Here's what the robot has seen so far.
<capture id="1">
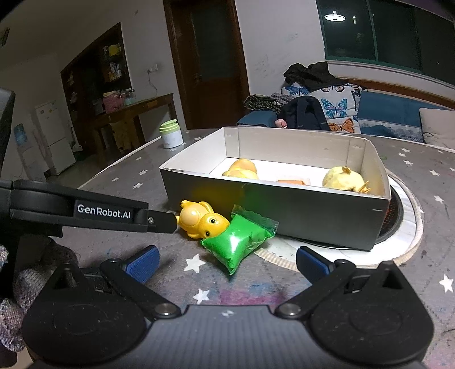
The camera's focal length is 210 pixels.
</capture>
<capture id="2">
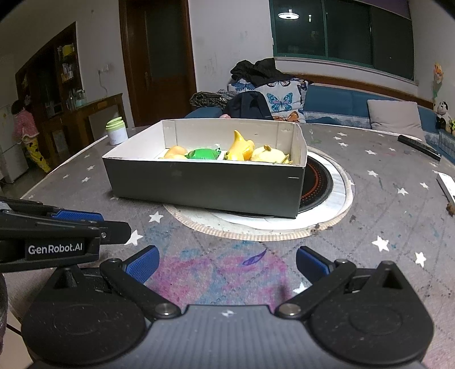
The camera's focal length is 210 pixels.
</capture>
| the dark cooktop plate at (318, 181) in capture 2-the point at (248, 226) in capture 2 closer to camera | The point at (248, 226) in capture 2 |
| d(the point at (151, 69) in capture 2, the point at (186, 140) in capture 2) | 230.5 centimetres |
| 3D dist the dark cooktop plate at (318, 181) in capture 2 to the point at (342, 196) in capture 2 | 5.2 centimetres |
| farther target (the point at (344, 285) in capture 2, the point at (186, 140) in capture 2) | The point at (186, 140) in capture 2 |
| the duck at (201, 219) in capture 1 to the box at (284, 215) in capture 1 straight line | 9.1 centimetres |
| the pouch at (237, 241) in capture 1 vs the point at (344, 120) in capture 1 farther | The point at (344, 120) in capture 1 |
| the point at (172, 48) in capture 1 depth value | 197.2 centimetres |
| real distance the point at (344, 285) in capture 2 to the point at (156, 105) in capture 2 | 267.4 centimetres |
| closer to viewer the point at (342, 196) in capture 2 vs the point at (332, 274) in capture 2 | The point at (332, 274) in capture 2 |
